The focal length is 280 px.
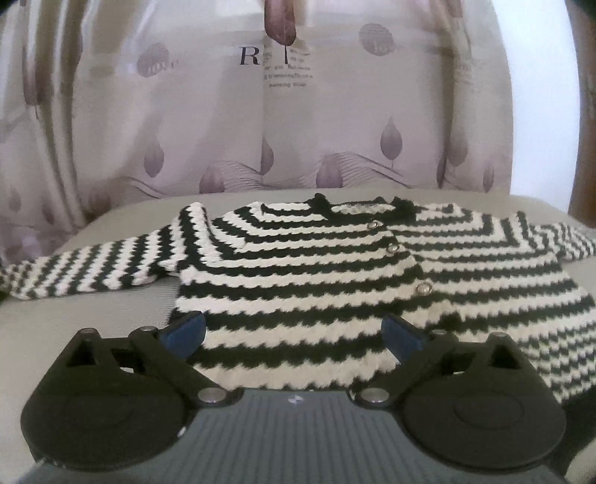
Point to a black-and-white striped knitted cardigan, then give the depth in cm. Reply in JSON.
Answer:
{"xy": [298, 290], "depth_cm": 26.4}

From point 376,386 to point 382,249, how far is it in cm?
28.0

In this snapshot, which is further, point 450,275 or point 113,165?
point 113,165

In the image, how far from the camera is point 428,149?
0.606 m

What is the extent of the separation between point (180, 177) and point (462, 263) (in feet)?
1.887

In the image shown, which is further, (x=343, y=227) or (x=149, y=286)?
(x=343, y=227)

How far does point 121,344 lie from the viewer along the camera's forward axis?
0.267 ft

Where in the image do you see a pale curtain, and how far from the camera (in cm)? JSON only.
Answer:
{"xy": [186, 130], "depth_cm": 54.7}

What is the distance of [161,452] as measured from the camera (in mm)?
40

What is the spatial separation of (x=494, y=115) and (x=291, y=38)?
56.3 cm

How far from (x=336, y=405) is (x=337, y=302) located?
0.192m

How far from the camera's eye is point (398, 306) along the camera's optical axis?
238 mm

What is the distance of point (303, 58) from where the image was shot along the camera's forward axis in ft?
1.554

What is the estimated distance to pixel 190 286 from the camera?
0.859 feet

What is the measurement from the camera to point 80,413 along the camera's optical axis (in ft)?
0.139

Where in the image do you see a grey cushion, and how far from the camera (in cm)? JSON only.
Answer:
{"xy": [74, 317], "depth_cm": 21.7}

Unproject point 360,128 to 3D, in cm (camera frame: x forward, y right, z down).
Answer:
(57.5, 15.1, -27.3)

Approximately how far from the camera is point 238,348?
202 millimetres

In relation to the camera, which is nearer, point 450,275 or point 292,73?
point 450,275

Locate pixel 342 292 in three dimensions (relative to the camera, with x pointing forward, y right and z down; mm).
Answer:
(259, 46, 39)
